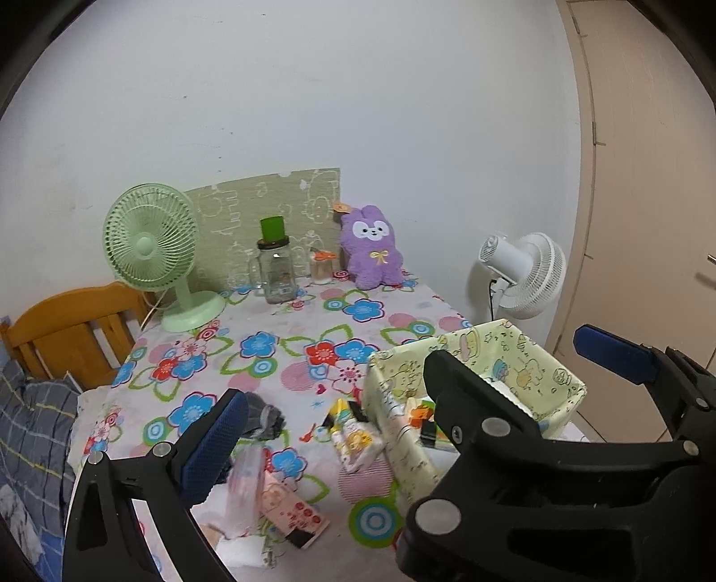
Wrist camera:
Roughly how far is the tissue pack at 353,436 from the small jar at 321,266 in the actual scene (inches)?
18.5 in.
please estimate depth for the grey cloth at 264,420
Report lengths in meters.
0.279 m.
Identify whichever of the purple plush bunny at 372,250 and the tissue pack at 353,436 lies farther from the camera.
The purple plush bunny.
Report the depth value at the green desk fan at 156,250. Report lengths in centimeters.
38.1 cm.
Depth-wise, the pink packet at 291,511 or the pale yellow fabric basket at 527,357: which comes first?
The pink packet.
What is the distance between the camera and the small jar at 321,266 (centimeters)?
65.0 cm.
